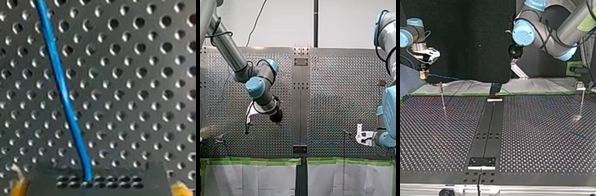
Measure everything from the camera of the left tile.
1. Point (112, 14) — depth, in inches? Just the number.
12.9
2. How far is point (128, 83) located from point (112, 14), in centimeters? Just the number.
5.9
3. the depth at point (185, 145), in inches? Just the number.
14.4
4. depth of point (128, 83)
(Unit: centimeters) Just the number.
35.4
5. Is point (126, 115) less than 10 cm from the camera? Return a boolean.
False
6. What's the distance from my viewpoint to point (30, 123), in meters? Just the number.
0.395
